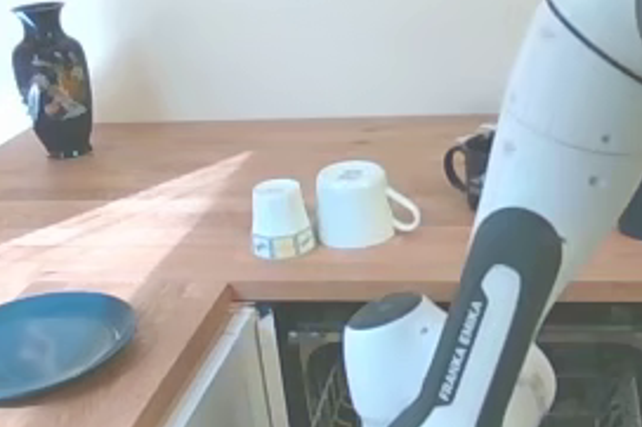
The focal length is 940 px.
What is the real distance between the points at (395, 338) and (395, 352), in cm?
1.2
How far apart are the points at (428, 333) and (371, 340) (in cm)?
4.7
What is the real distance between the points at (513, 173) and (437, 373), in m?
0.15
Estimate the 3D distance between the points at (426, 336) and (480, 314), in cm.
14.2
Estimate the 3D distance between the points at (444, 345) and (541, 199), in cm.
12.5
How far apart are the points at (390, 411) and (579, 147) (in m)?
0.30
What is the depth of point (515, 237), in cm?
62.1
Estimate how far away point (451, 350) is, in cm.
65.7
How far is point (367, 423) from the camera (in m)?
0.81
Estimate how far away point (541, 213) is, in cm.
62.4
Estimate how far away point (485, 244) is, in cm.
63.2
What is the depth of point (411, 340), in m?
0.78
